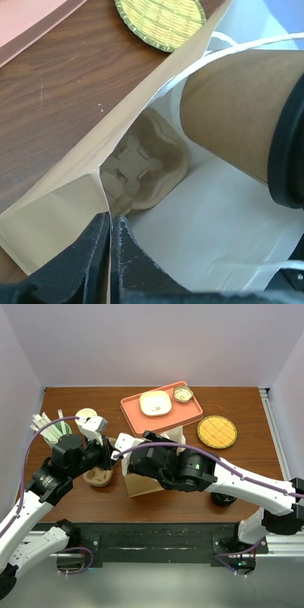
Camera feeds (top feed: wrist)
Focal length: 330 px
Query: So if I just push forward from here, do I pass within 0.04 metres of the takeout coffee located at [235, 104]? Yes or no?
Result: no
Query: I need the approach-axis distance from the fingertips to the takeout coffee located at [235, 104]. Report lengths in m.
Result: Around 0.059 metres forward.
